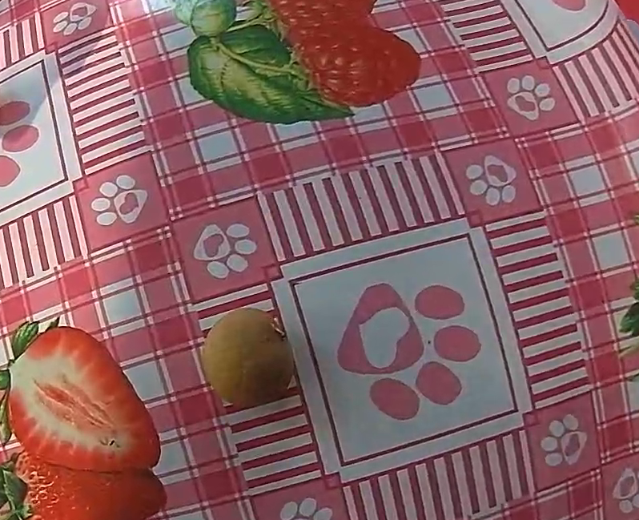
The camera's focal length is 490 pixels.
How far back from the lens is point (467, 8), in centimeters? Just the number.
18.2

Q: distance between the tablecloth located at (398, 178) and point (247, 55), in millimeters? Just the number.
72

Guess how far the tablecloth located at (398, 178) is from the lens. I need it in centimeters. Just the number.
17.0

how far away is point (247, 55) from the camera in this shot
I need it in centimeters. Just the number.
17.6

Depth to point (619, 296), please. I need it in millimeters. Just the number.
159

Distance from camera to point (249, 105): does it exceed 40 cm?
No.

